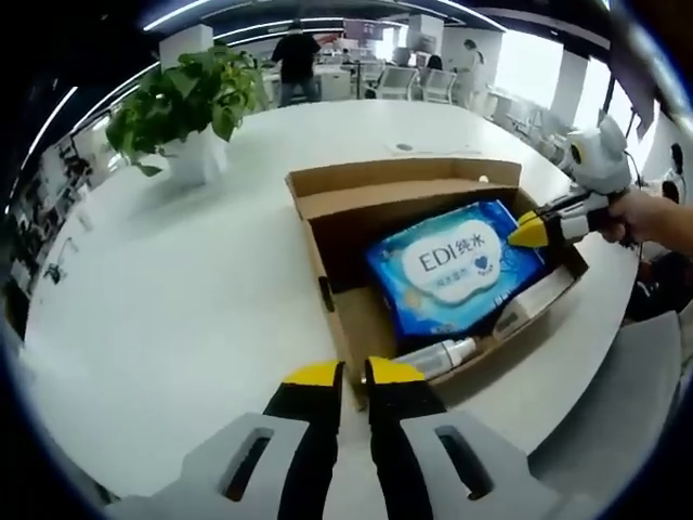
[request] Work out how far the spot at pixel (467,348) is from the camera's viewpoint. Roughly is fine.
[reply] Its depth is about 18 cm.
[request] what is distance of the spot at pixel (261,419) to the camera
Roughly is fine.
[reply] The spot at pixel (261,419) sits about 5 cm away.
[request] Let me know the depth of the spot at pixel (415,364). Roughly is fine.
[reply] Depth: 17 cm.
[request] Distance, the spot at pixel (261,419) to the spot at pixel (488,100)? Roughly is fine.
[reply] It's about 511 cm.
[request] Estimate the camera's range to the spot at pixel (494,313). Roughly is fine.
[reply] Close to 19 cm.
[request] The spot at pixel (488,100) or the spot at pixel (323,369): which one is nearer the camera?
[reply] Looks like the spot at pixel (323,369).
